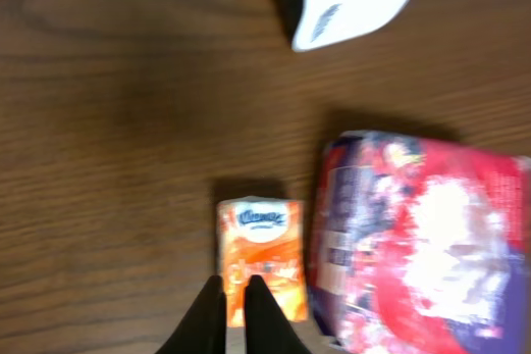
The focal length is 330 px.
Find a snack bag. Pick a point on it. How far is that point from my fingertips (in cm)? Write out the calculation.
Where the fingertips would meet: at (230, 293), depth ≈ 9.5 cm
Snack bag: at (259, 221), depth ≈ 20.3 cm
Forward = object depth − fingertip depth = 20.3 − 9.5 = 10.8 cm
Right of the fingertips ≈ 1.7 cm
Down from the fingertips ≈ -0.6 cm
Total distance = √(forward² + right² + down²) = √(10.8² + 1.7² + (-0.6)²) = 10.9 cm
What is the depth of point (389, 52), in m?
0.26
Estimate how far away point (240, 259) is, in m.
0.20
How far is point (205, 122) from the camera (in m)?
0.23
